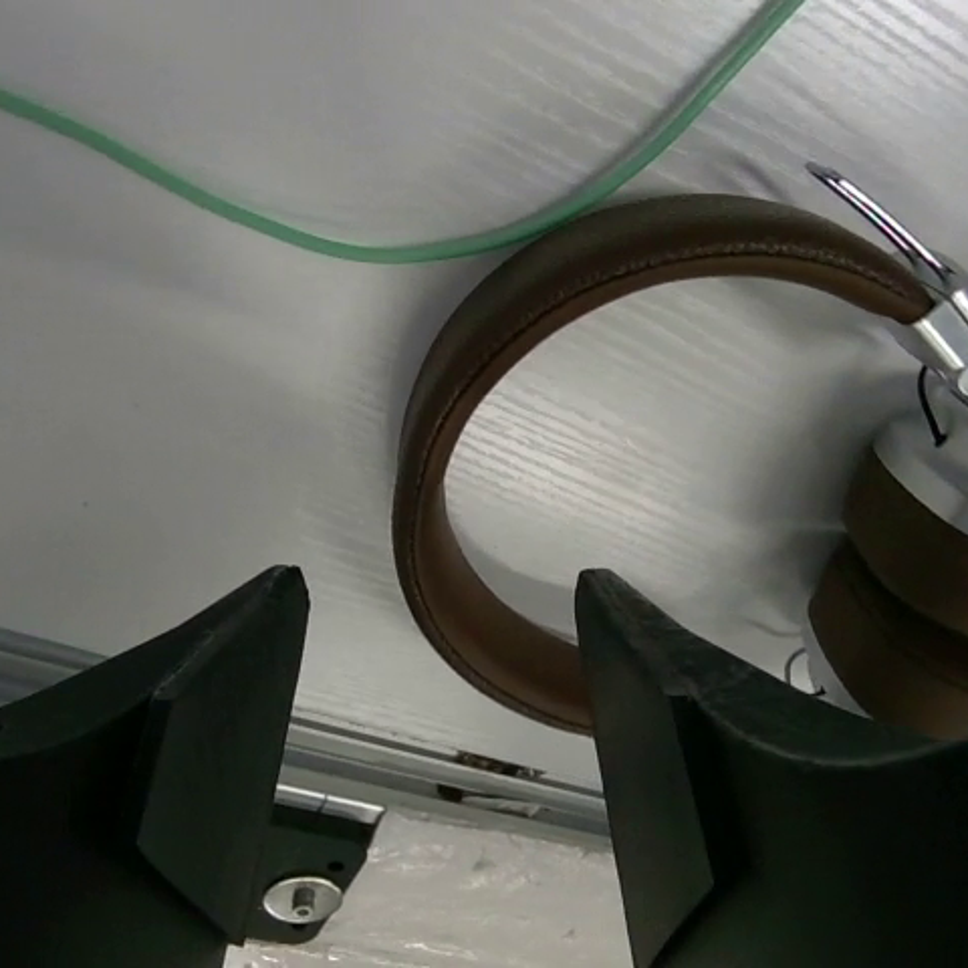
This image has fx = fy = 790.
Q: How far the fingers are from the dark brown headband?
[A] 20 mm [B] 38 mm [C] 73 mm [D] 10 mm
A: [C]
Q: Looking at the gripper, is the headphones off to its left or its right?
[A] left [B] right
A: [B]
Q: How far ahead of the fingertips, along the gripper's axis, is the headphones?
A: 11 mm
